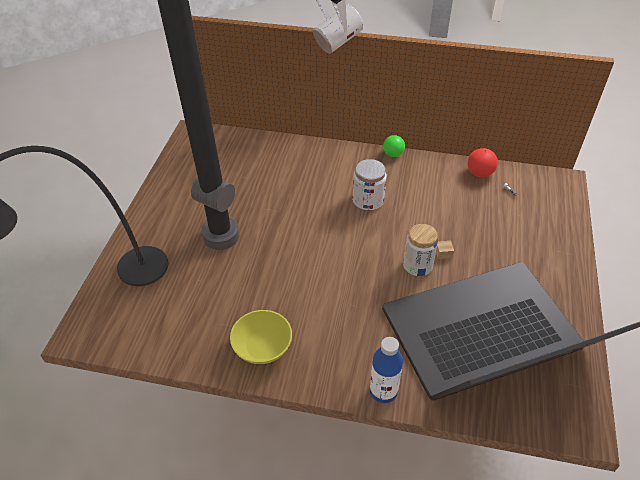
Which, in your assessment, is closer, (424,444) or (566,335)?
(566,335)

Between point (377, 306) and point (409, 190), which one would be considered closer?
point (377, 306)

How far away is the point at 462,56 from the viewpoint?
1.605 m

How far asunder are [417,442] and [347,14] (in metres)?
1.171

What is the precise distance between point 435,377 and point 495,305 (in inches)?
8.87

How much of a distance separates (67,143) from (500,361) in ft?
7.048

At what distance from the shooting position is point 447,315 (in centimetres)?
129.0

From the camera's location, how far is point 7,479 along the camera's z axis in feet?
5.550

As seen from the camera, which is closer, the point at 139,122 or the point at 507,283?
the point at 507,283

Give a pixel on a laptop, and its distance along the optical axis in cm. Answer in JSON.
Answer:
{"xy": [483, 329], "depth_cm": 126.5}

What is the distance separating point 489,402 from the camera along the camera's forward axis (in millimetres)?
1169

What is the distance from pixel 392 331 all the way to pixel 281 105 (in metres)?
0.853

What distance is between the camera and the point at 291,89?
1.790 m

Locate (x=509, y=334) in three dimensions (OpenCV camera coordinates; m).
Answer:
(0.384, 0.191, 1.256)

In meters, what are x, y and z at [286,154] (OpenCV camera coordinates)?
(-0.090, -0.229, 1.662)

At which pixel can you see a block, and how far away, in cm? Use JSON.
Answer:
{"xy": [444, 249], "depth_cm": 139.6}

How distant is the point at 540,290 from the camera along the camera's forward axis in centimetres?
133.2

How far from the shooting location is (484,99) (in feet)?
5.523

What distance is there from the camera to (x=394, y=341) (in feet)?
3.517
